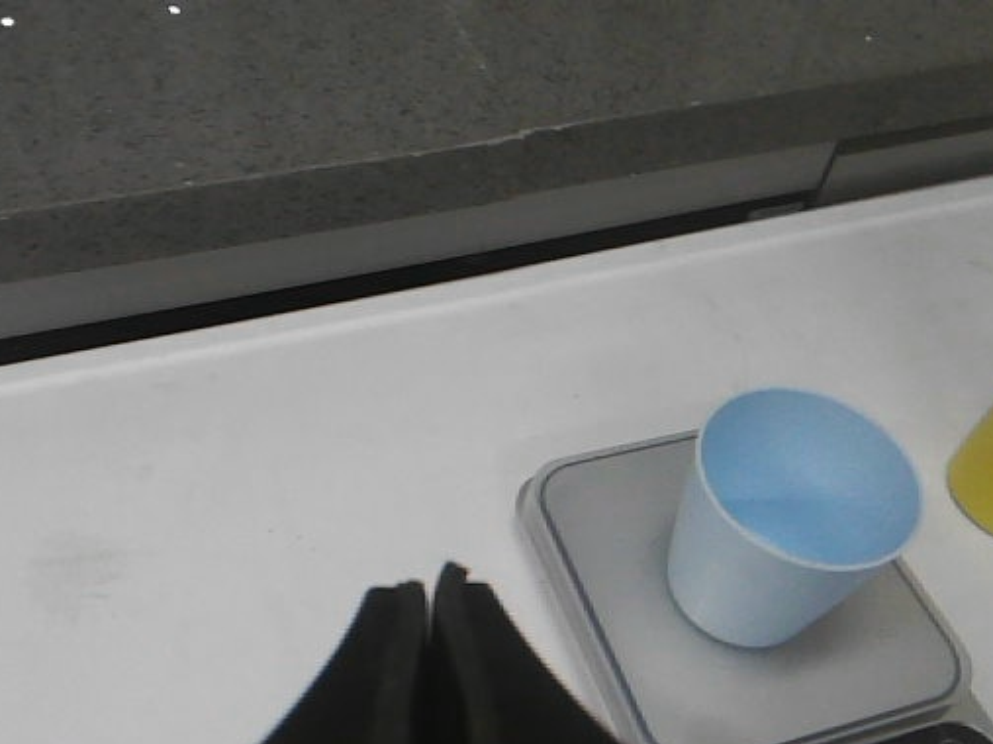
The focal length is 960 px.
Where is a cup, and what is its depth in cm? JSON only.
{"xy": [802, 498], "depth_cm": 36.1}
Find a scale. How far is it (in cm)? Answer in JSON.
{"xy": [845, 743], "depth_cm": 36.1}
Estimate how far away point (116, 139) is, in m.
0.440
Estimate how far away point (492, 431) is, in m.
0.473
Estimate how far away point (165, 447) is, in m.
0.454
